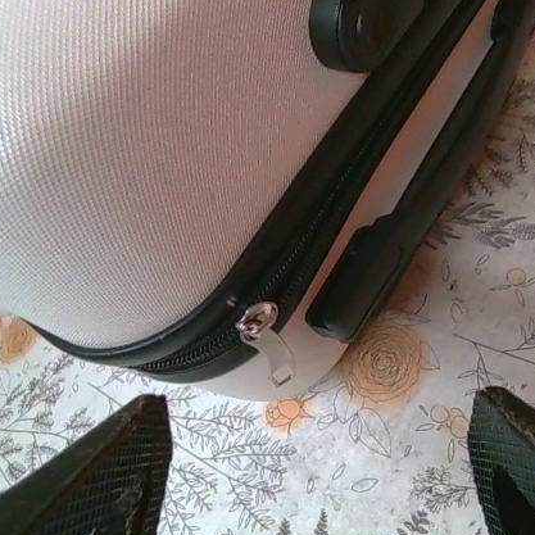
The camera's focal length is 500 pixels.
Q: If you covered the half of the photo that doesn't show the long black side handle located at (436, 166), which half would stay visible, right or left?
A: right
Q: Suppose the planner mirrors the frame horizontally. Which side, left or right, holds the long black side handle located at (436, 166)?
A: left
